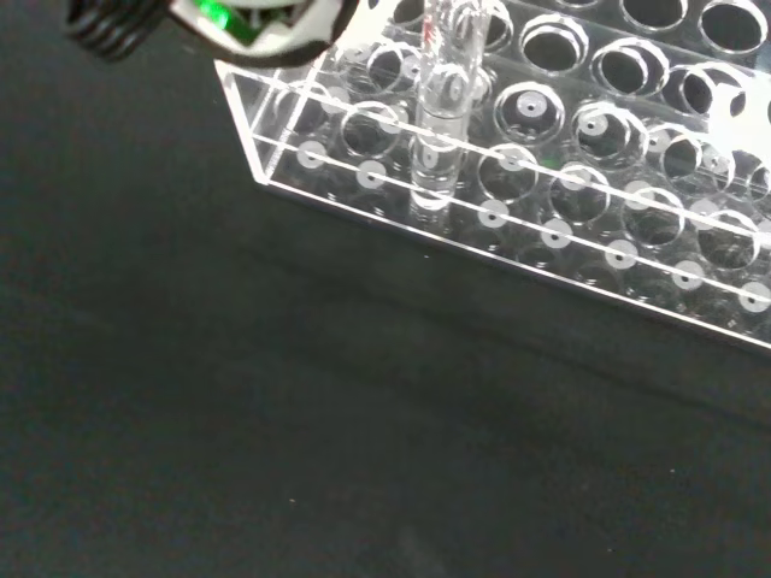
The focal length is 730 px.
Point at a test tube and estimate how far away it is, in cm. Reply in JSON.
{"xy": [455, 24], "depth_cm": 19.2}
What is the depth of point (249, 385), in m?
0.252
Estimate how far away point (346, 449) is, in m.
0.245
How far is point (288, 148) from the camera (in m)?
0.274
